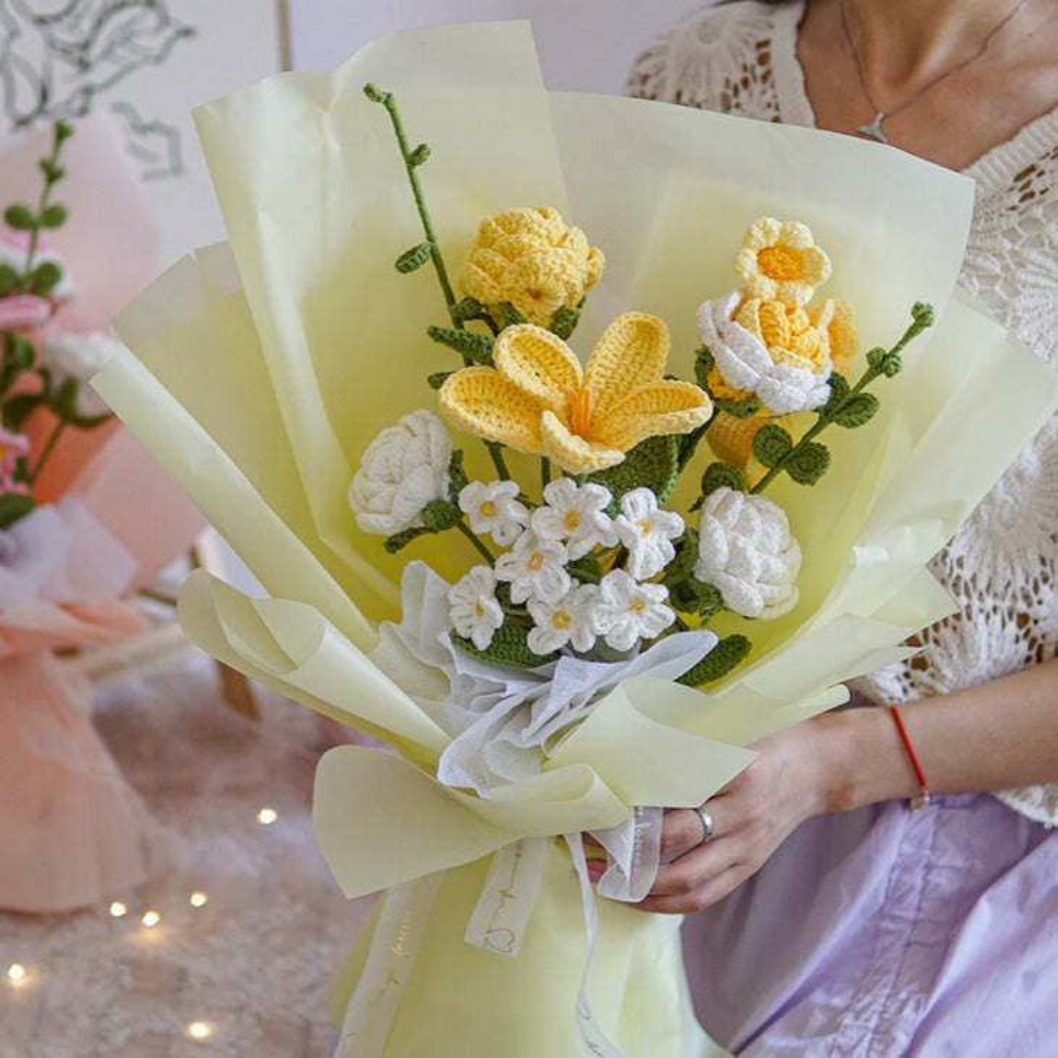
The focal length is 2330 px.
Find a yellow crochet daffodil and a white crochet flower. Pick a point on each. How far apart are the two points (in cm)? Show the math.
Yellow crochet daffodil: pixel (576, 394), depth: about 108.5 cm
White crochet flower: pixel (757, 361), depth: about 106.2 cm
Difference in the image plane: about 8.3 cm
Depth difference = 108.5 - 106.2 = 2.3 cm
Total distance = sqrt(difference in the image plane^2 + depth difference^2) = sqrt(8.3^2 + 2.3^2) = 8.6 cm
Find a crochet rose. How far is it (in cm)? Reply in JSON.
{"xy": [531, 264], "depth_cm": 108.1}
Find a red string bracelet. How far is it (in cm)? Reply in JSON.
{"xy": [915, 764], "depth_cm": 130.3}
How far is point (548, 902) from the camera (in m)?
1.187
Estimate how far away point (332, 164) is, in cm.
115.9
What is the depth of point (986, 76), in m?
1.353
